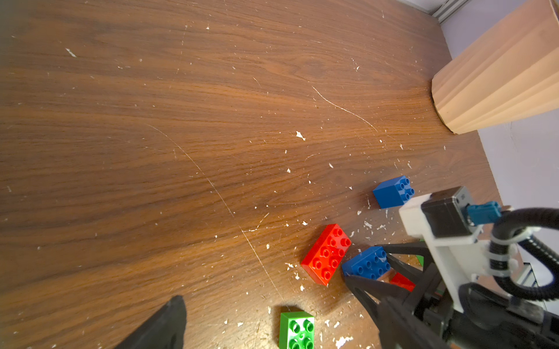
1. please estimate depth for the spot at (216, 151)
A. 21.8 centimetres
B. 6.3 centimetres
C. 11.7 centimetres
A
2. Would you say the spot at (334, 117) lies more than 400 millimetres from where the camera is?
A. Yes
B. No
B
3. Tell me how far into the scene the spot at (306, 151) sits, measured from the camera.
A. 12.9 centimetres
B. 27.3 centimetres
B
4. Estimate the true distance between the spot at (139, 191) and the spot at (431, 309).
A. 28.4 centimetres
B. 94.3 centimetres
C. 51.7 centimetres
A
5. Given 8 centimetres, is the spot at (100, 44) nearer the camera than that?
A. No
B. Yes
A
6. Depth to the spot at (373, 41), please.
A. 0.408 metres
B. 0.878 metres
A
